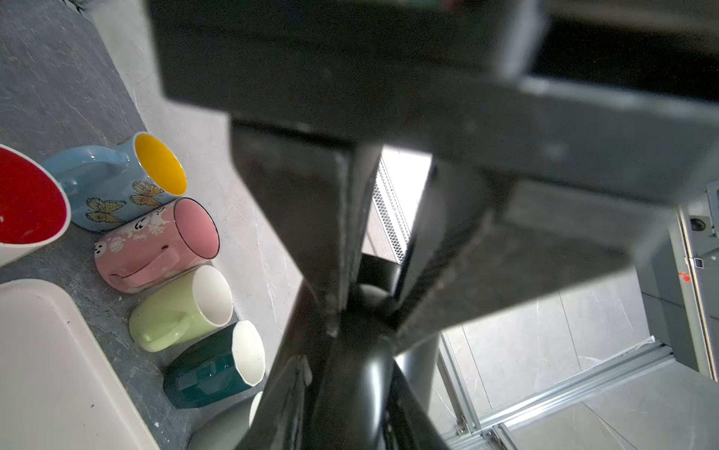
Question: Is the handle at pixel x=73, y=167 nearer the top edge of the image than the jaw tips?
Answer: yes

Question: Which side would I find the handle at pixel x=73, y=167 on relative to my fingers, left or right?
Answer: left

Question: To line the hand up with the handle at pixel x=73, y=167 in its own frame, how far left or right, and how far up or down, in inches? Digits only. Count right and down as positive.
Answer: (-10.7, -1.0)

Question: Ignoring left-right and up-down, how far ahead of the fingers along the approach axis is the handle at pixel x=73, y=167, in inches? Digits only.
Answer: 7.2

